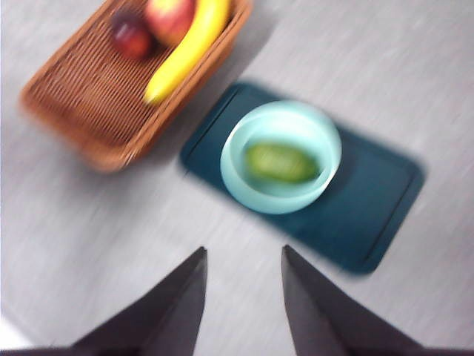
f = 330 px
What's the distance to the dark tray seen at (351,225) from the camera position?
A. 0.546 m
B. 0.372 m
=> B
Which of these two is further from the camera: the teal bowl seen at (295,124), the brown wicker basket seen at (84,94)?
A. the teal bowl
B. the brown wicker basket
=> B
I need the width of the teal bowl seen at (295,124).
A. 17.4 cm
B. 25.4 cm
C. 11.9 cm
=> C
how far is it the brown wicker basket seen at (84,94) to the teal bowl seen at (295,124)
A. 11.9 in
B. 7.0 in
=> A
